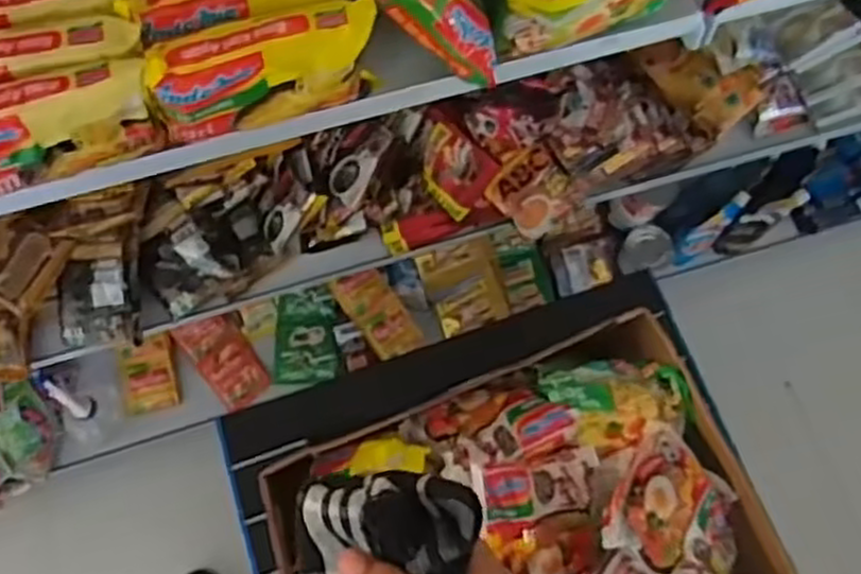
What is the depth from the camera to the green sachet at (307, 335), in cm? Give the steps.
Edge pixels: (307, 287), (307, 386)
Actual size across the view: about 14.9 cm
Apparent size = 386 - 287 = 99 px
Focal length: about 800 px
Distance from the camera = focal length * actual size / apparent size = 800 * 14.9 / 99 = 120.4 cm
